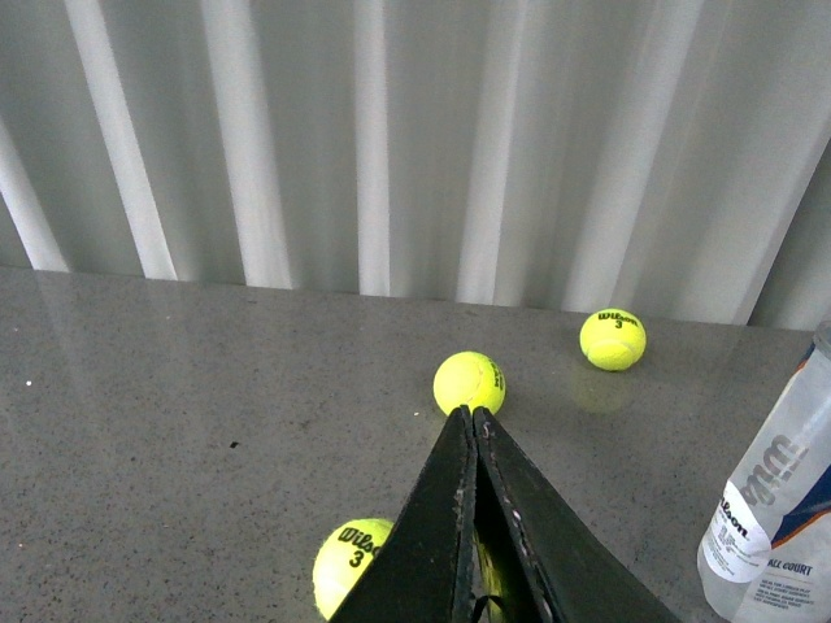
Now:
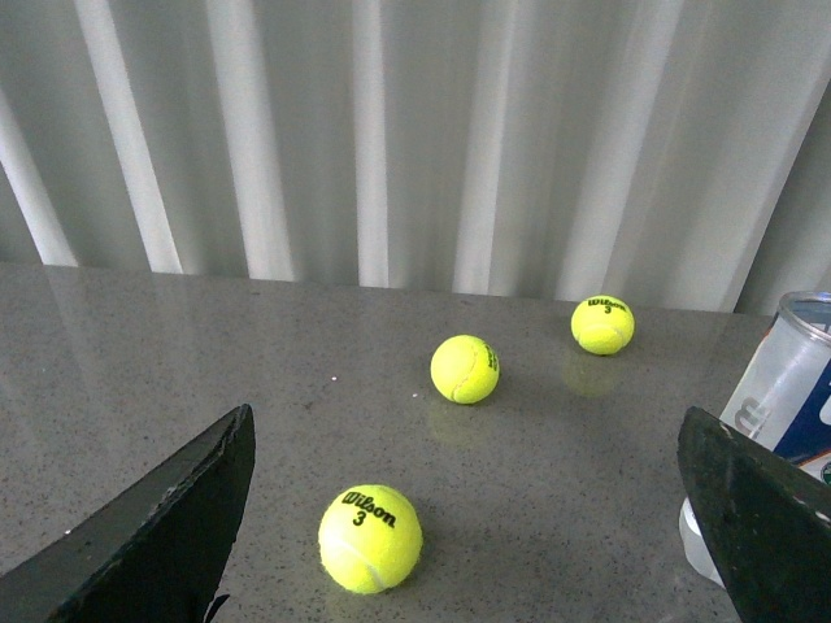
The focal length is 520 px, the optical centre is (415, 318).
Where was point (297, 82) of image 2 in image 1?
[297, 83]
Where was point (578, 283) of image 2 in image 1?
[587, 293]
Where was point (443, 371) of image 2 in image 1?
[446, 390]
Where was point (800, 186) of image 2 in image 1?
[820, 195]
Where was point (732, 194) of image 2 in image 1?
[749, 203]
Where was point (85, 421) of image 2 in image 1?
[69, 440]
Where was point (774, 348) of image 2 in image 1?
[809, 383]
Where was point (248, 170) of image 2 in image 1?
[245, 174]
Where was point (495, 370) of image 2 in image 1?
[501, 389]
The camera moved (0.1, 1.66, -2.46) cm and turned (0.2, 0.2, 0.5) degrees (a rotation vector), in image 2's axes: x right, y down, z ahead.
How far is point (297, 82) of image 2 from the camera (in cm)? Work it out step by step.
Match in image 1: (297, 83)
Lens distortion: small
Without the rotation = (297, 83) rotated by (-0.2, -0.2, -0.5) degrees = (293, 86)
Parallax in x = 293 - 297 = -4 px, too small to triangulate
Estimated depth: about 60.1 cm
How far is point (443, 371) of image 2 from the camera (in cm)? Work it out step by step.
Match in image 1: (446, 390)
Lens distortion: small
Without the rotation = (446, 390) rotated by (-0.2, -0.2, -0.5) degrees = (445, 392)
Parallax in y = 392 - 371 = 21 px
Pixels from centre = 392 - 318 = 74 px
Depth = (focal length * move down - pixels from centre * move ahead) / parallax = (520 * 1.66 - 74 * (-2.46)) / 21 = (863.2 - (-182.04)) / 21 = 1045.24 / 21 = 49.8 cm
